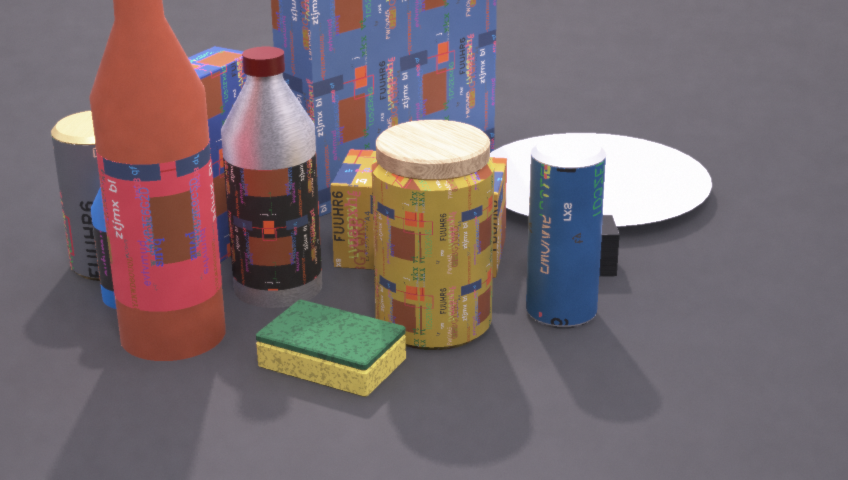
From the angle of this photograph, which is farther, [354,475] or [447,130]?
[447,130]

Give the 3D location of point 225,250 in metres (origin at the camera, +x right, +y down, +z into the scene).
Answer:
(-0.161, 0.009, 1.050)

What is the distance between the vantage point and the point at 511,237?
1.09 metres

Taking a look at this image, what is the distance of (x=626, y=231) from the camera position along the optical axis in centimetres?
109.5

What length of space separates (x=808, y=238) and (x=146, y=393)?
559 mm

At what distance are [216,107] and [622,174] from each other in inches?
15.68

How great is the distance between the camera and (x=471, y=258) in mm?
893

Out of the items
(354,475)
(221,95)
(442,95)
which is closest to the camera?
(354,475)

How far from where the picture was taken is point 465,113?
1213mm

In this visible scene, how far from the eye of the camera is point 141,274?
882 millimetres

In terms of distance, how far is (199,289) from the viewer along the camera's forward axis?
2.952 feet

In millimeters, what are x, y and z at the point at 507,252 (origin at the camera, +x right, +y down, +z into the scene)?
(69, 10, 1061)

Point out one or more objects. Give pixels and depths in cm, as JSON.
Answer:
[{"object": "can", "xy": [565, 230], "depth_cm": 90.9}, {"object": "jar", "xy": [434, 232], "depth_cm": 87.5}]

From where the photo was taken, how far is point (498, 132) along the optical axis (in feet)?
4.28

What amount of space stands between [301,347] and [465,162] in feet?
0.55

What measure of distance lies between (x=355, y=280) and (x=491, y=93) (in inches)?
11.64

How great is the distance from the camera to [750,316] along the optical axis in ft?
3.16
